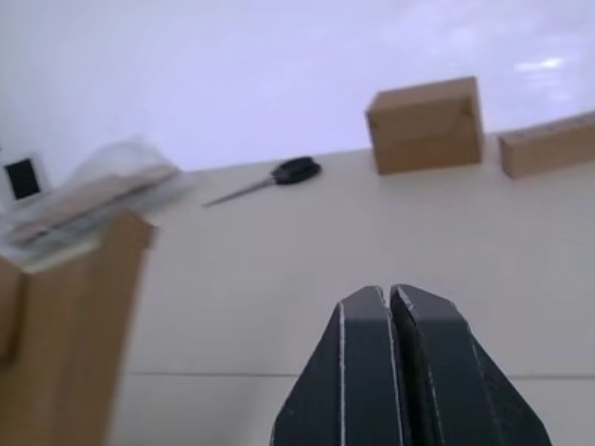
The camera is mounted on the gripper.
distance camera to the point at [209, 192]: 68.4 cm
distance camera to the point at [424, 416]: 6.4 cm
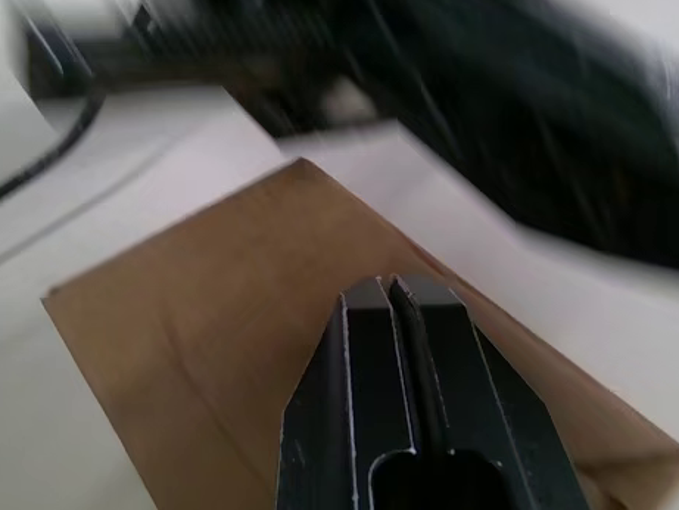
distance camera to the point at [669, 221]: 7.2 cm
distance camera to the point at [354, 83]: 9.9 cm
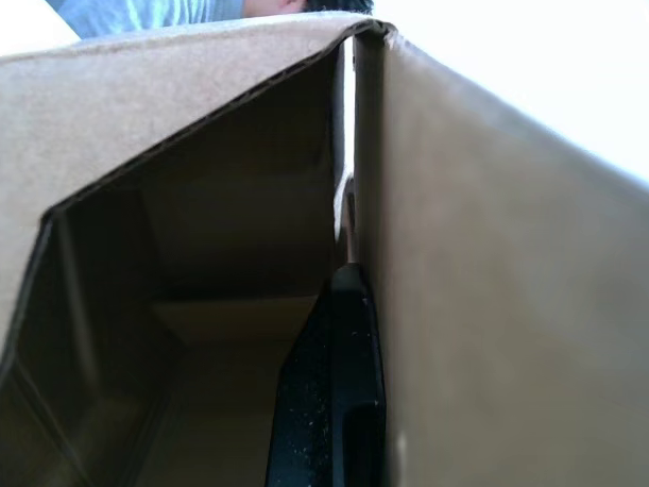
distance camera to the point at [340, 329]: 7.0 cm
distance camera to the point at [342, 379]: 6.4 cm
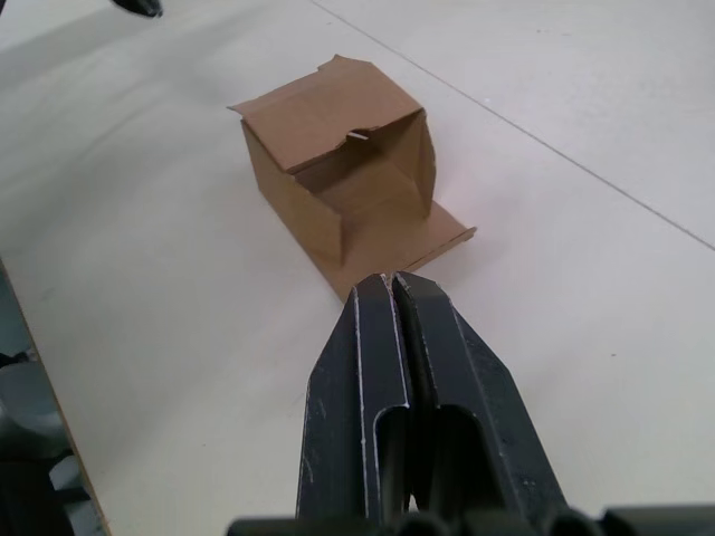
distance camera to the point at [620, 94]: 38.5 cm
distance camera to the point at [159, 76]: 41.8 cm
